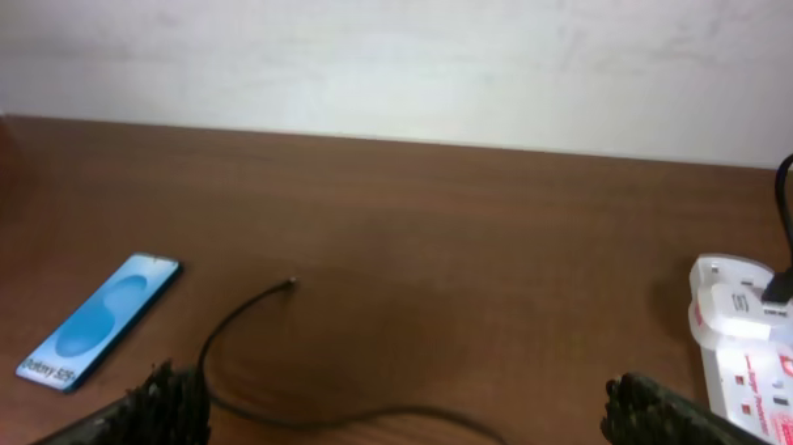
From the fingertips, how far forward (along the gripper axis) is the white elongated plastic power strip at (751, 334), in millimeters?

176mm in the pointing direction.

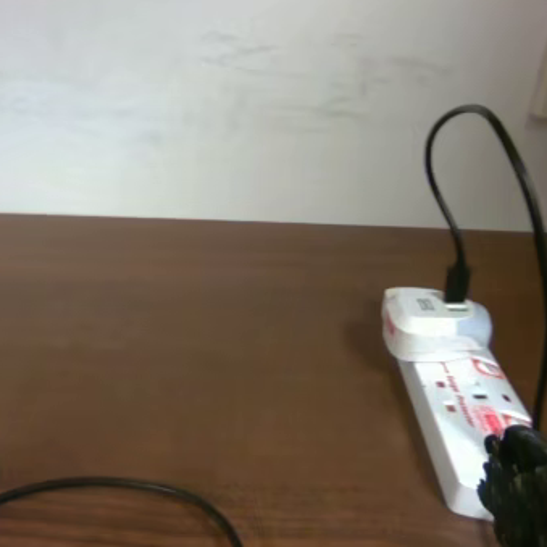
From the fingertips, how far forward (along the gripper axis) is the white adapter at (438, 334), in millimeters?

229mm in the pointing direction.

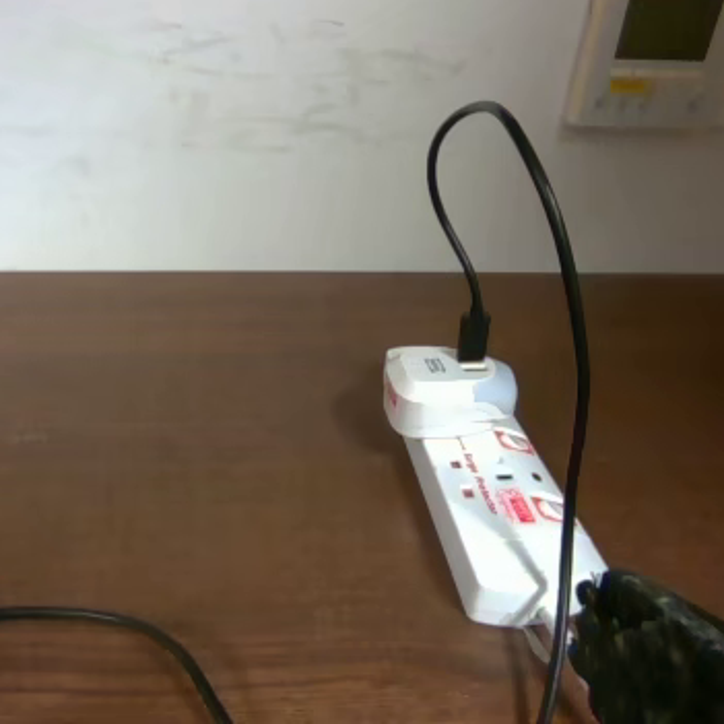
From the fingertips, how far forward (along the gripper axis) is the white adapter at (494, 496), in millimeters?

201mm in the pointing direction.

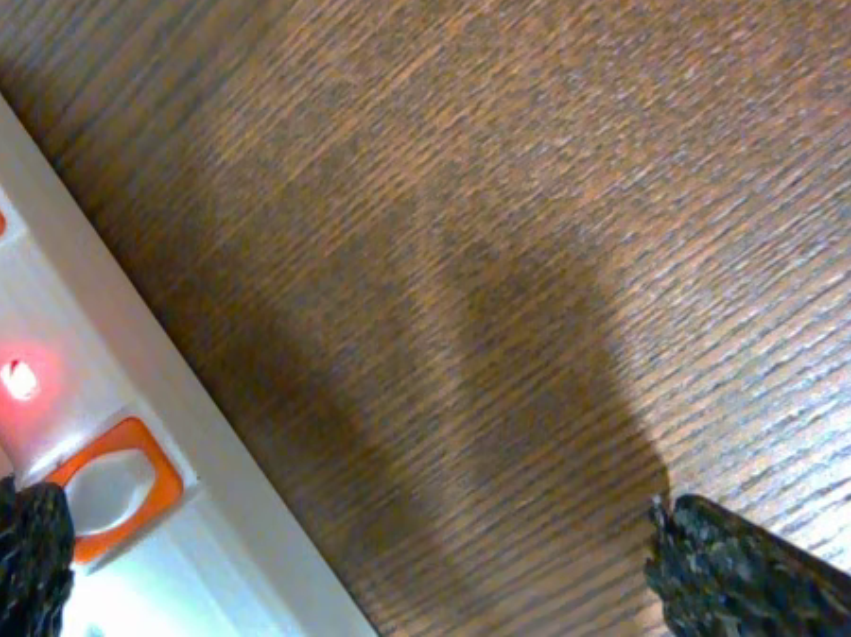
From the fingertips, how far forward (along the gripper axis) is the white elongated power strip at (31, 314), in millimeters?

18mm in the pointing direction.

